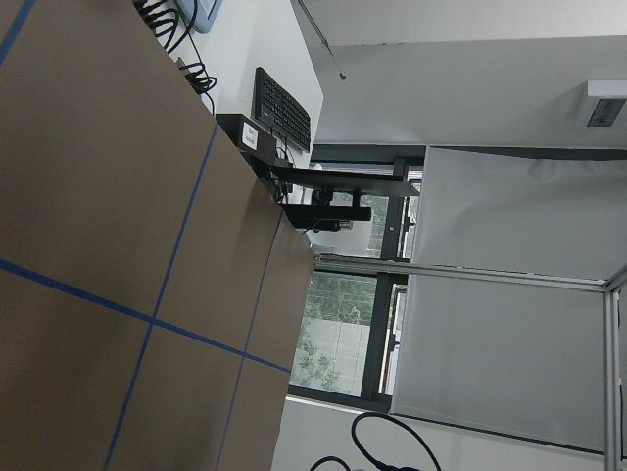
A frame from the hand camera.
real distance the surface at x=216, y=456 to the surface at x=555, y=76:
2.3 m
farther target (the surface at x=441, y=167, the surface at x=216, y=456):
the surface at x=441, y=167
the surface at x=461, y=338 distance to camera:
2.6 m
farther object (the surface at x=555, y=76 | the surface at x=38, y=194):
the surface at x=555, y=76
